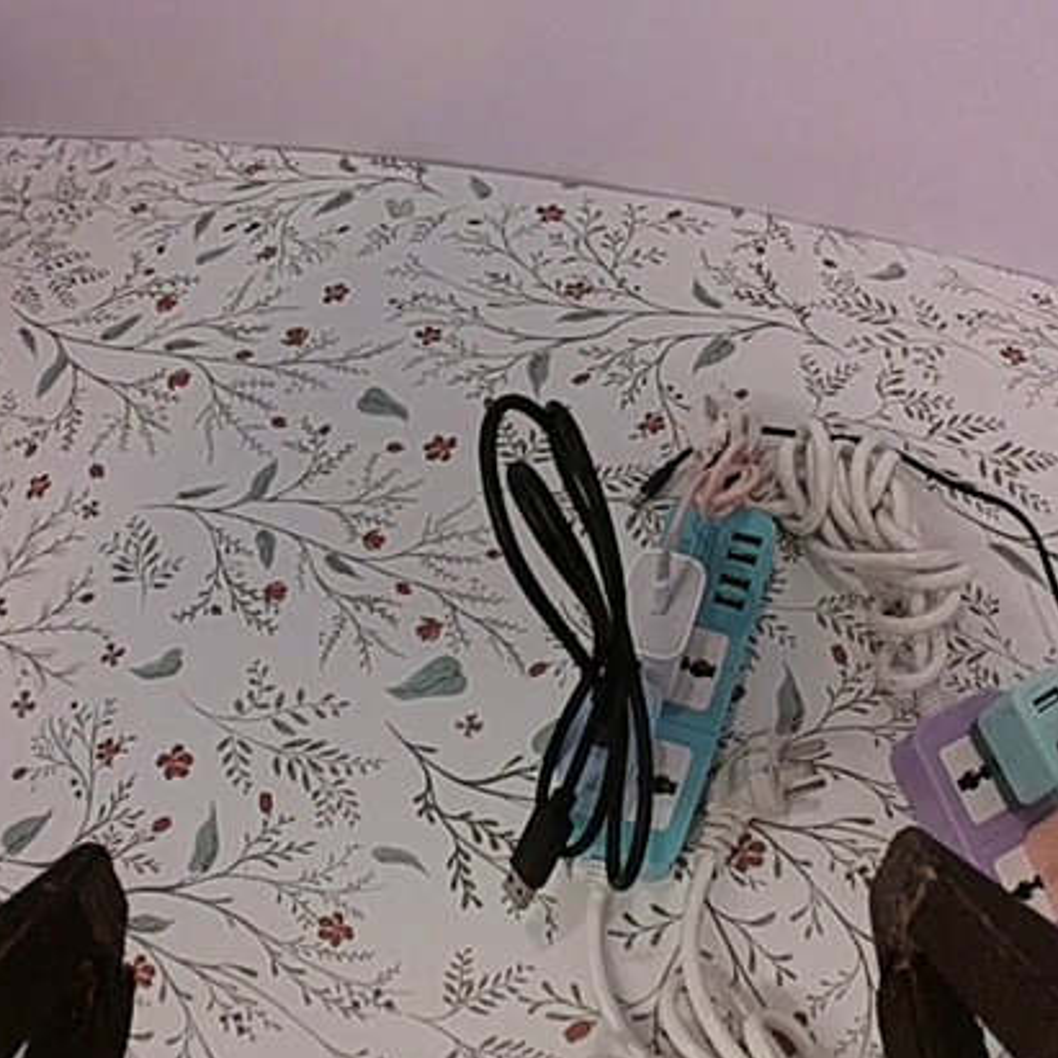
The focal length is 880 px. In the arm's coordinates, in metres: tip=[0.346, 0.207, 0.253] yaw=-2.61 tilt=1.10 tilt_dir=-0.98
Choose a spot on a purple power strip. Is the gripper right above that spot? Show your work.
Purple power strip: pixel (938, 765)
Going straight down, the gripper lands at: (570, 989)
Offset right in the image ≈ 0.146 m
Offset up in the image ≈ 0.064 m
Image right, in the arm's axes = (cos(yaw), sin(yaw)) = (cos(-2.61), sin(-2.61)) = (-0.862, -0.507)
Image up, in the arm's axes = (-sin(yaw), cos(yaw)) = (0.507, -0.862)
Move = offset right · image right + offset up · image up = 0.146 · (-0.862, -0.507) + 0.064 · (0.507, -0.862) = (-0.093, -0.129) m
Target = tip + move = (0.346, 0.207) + (-0.093, -0.129) = (0.253, 0.078) m
Length of the move = √((-0.093)² + (-0.129)²) = 0.159 m
Lined up (within 0.02 m)? 0.159 ≥ 0.02, so no
